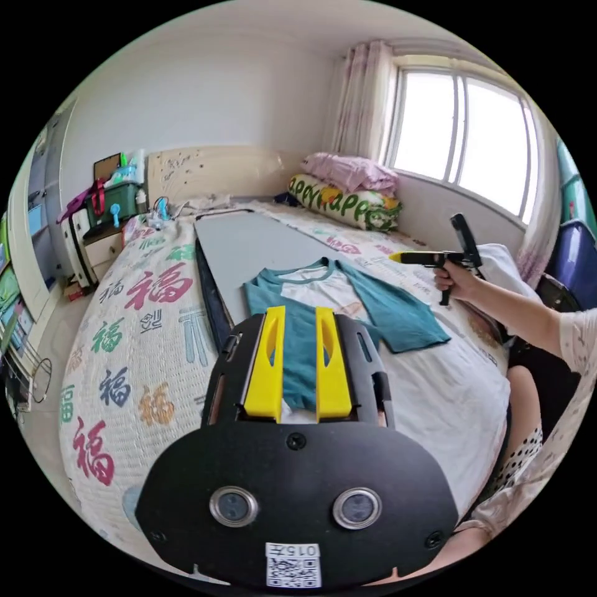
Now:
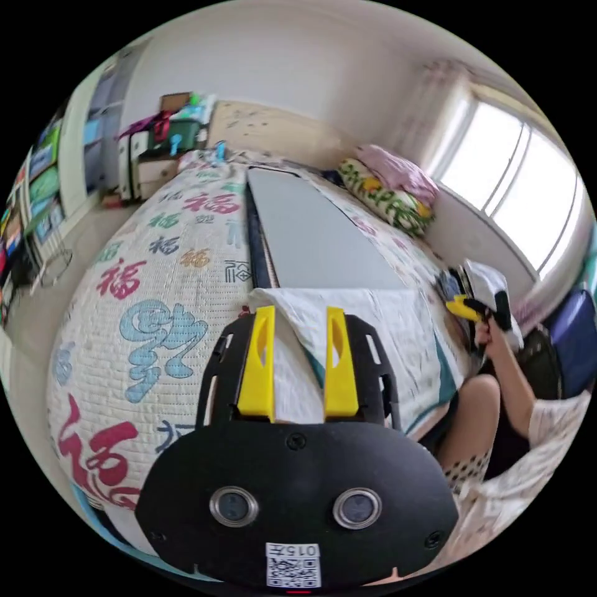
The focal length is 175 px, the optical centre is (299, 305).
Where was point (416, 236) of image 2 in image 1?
[391, 231]
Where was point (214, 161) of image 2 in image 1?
[157, 223]
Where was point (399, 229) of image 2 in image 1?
[373, 230]
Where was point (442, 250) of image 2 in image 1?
[421, 235]
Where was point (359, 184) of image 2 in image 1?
[316, 198]
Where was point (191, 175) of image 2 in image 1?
[134, 248]
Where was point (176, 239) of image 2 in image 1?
[124, 370]
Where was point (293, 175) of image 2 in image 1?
[246, 211]
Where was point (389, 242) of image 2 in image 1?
[375, 253]
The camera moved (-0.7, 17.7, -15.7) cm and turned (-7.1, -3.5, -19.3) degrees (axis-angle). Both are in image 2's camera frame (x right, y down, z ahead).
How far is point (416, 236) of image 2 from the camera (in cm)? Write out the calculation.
Match in image 1: (391, 231)
Lens distortion: too large to triangulate
Depth ≈ 158.5 cm
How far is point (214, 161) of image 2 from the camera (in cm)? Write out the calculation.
Match in image 1: (157, 223)
Lens distortion: too large to triangulate
Depth ≈ 113.2 cm
